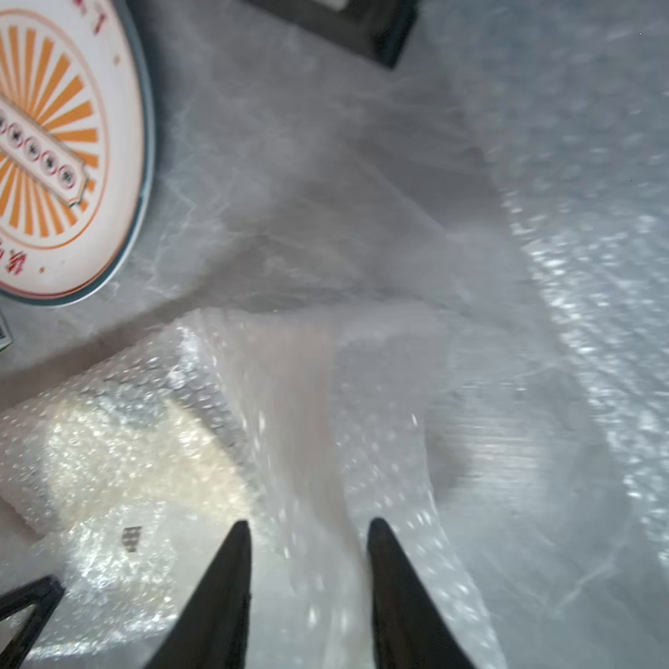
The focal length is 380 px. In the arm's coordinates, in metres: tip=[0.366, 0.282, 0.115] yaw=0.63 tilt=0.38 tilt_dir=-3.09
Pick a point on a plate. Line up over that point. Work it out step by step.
Plate: at (22, 101)
Where the gripper would land: (378, 381)
Error right in the picture ≈ -0.203 m
Error up in the picture ≈ 0.133 m
Picture right, in the arm's axes = (cos(yaw), sin(yaw)) = (cos(0.63), sin(0.63)) = (0.808, 0.589)
Picture up, in the arm's axes = (-sin(yaw), cos(yaw)) = (-0.589, 0.808)
Move = error right * picture right + error up * picture up = -0.203 * (0.808, 0.589) + 0.133 * (-0.589, 0.808) = (-0.242, -0.012) m
Target = tip + move = (0.366, 0.282) + (-0.242, -0.012) = (0.124, 0.270) m
Length of the move = sqrt((-0.242)^2 + (-0.012)^2) = 0.242 m
Lined up already (within 0.02 m)? 0.242 >= 0.02, so no
